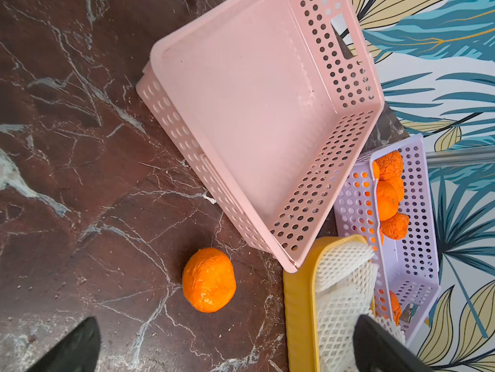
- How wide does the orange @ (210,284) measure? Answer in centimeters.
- 5.8cm
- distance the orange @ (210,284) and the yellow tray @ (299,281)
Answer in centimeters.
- 14.9cm
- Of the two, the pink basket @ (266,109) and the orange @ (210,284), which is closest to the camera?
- the orange
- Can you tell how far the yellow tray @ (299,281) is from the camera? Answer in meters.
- 0.356m
